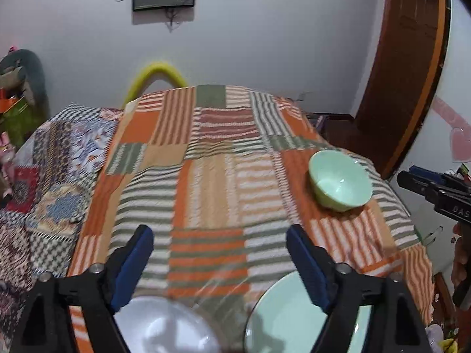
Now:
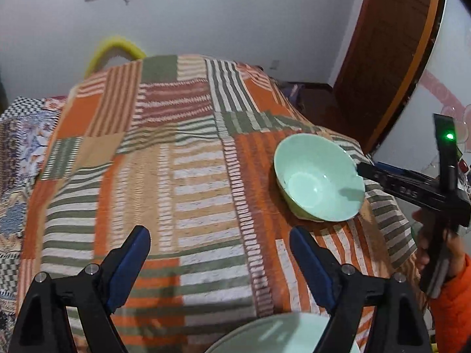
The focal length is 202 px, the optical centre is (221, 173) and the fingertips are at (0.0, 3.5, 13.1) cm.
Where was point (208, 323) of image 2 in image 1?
[267, 272]
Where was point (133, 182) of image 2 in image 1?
[207, 178]
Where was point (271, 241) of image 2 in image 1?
[308, 219]
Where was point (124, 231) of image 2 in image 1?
[200, 211]
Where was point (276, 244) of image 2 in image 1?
[311, 222]
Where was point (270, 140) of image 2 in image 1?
[304, 156]
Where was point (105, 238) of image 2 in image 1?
[183, 215]
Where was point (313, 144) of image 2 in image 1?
[336, 158]
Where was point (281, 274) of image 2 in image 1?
[317, 241]
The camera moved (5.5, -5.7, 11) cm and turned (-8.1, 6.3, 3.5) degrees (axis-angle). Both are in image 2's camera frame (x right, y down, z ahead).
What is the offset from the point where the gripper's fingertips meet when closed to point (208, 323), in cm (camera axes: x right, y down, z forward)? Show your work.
Same point in image 1: (267, 272)
Lens distortion: too large to triangulate
Depth by eye ≈ 17.0 cm
Right of the camera ≈ -1.4 cm
Down from the camera ≈ 15.7 cm
Offset = (right, down, depth) - fingertips = (-1.4, 15.7, 17.0) - (0.0, 3.5, 13.1) = (-1.4, 12.2, 3.9) cm
Between the fingers? no
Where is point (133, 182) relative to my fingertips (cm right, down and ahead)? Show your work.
Same point in image 1: (207, 178)
Lens distortion: too large to triangulate
Depth by eye ≈ 27.7 cm
Right of the camera ≈ -12.8 cm
Down from the camera ≈ 1.3 cm
Offset = (right, down, depth) - fingertips = (-12.8, 1.3, 27.7) - (0.0, 3.5, 13.1) = (-12.8, -2.2, 14.6) cm
Between the fingers? no
